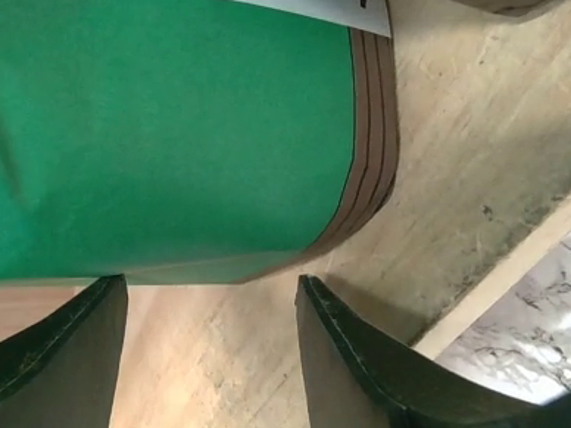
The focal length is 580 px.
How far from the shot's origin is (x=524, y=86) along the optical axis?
115mm

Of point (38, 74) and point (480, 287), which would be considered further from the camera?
point (480, 287)

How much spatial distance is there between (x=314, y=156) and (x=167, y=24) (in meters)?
0.042

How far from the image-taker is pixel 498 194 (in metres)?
0.119

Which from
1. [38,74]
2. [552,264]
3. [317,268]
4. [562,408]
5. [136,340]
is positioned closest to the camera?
[562,408]

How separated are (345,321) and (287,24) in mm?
59

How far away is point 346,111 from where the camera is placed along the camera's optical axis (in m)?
0.126

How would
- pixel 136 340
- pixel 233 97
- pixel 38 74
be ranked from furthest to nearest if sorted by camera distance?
pixel 136 340 > pixel 233 97 > pixel 38 74

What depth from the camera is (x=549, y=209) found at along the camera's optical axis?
0.112 metres

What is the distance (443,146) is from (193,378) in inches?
5.35

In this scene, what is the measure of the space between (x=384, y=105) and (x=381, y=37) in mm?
16

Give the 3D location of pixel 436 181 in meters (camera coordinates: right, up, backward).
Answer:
(0.033, 0.007, -0.131)

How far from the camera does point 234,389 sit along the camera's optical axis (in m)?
0.194

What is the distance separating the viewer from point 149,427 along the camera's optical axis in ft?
0.810

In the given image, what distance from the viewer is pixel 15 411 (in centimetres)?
7.3

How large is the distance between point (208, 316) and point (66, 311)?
10.2 centimetres

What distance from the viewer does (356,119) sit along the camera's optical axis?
129 mm

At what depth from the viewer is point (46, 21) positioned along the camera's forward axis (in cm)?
8.4

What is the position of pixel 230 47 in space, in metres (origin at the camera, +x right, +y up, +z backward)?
(-0.010, 0.031, -0.106)

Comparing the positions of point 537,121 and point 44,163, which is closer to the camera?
point 44,163

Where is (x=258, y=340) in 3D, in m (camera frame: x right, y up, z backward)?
(-0.009, -0.040, -0.184)

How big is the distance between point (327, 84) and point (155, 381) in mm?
170

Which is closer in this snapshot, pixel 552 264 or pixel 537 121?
pixel 537 121
